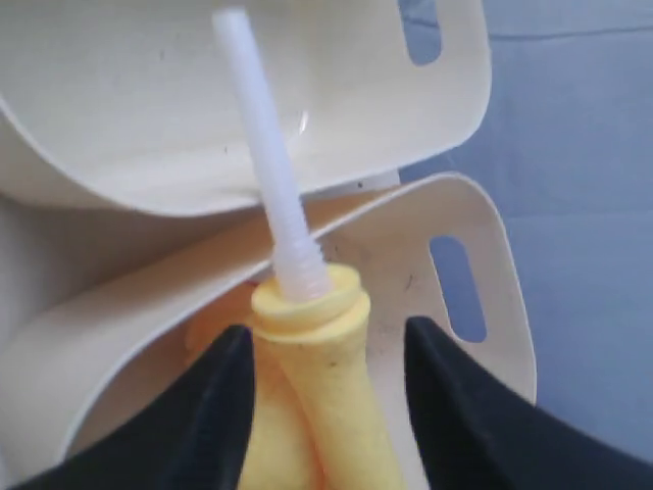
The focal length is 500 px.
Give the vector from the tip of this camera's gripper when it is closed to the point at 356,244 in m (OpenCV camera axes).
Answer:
(0.021, -0.018, 0.234)

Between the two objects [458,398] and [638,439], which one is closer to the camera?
[458,398]

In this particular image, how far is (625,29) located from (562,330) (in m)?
0.261

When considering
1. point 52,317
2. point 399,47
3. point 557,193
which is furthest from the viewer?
point 557,193

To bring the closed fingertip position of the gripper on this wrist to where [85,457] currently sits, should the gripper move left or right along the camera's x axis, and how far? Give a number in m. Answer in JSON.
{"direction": "left", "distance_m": 0.034}

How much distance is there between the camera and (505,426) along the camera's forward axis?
73mm

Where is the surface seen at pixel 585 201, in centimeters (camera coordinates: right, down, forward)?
(22.4, -1.8, 43.6)

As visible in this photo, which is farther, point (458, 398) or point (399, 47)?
point (399, 47)

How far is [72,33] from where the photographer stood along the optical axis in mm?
249

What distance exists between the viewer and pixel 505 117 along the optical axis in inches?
18.72

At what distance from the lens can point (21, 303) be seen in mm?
236

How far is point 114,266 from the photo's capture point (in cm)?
26.2

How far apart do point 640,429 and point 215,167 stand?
0.418 metres

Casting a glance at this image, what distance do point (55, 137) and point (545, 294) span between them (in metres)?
0.421

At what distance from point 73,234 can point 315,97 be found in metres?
0.173

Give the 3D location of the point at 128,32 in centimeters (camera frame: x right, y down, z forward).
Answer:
(-10.3, -10.0, 26.5)

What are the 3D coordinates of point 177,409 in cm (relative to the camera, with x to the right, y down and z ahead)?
(-2.4, 3.0, 8.1)

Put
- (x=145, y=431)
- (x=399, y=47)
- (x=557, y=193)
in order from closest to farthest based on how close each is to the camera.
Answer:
(x=145, y=431) → (x=399, y=47) → (x=557, y=193)

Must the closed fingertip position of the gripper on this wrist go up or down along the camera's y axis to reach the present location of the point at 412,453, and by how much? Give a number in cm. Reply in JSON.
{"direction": "down", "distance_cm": 10.3}

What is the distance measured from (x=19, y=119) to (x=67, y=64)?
36 millimetres

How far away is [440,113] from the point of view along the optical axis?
0.292 metres

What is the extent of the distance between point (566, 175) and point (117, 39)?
1.215 ft

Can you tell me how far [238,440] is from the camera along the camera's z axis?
0.335 feet

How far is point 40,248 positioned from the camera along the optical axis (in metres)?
0.242

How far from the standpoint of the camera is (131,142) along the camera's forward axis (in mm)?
264

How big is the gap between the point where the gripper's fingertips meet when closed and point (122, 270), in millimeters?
179

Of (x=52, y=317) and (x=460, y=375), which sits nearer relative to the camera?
(x=460, y=375)
